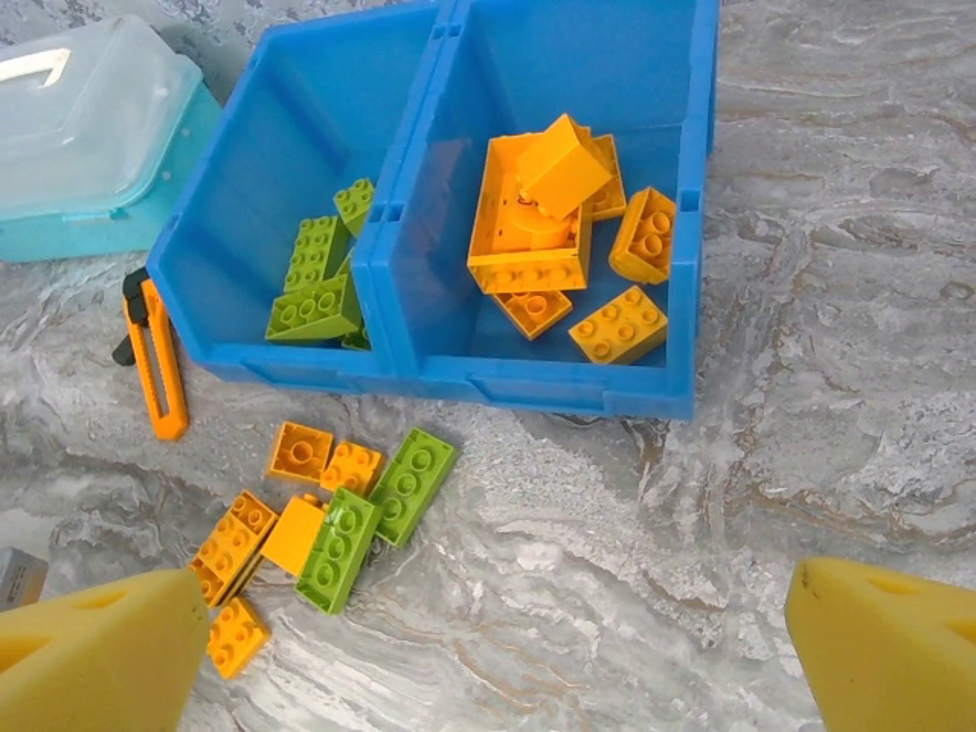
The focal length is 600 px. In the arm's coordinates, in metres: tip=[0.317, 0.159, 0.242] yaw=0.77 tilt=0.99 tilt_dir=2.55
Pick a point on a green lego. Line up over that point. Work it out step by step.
Green lego: at (343, 540)
Spot straight below the gripper: (644, 662)
Error right in the image ≈ -0.154 m
Error up in the image ≈ 0.066 m
Image right, in the arm's axes = (cos(yaw), sin(yaw)) = (cos(0.77), sin(0.77)) = (0.718, 0.696)
Image up, in the arm's axes = (-sin(yaw), cos(yaw)) = (-0.696, 0.718)
Move = error right × image right + error up × image up = -0.154 × (0.718, 0.696) + 0.066 × (-0.696, 0.718) = (-0.157, -0.060) m
Goal = tip + move = (0.317, 0.159) + (-0.157, -0.060) = (0.160, 0.099) m
Distance to move = √((-0.157)² + (-0.060)²) = 0.168 m
Lined up before moving (within 0.02 m)? 0.168 ≥ 0.02, so no
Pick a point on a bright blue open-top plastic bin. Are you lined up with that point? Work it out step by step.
Bright blue open-top plastic bin: at (394, 95)
Spot straight below the gripper: (644, 662)
Error right in the image ≈ -0.118 m
Error up in the image ≈ 0.374 m
Image right, in the arm's axes = (cos(yaw), sin(yaw)) = (cos(0.77), sin(0.77)) = (0.718, 0.696)
Image up, in the arm's axes = (-sin(yaw), cos(yaw)) = (-0.696, 0.718)
Move = error right × image right + error up × image up = -0.118 × (0.718, 0.696) + 0.374 × (-0.696, 0.718) = (-0.345, 0.186) m
Goal = tip + move = (0.317, 0.159) + (-0.345, 0.186) = (-0.028, 0.345) m
Distance to move = √((-0.345)² + 0.186²) = 0.392 m
Lined up (within 0.02 m)? 0.392 ≥ 0.02, so no
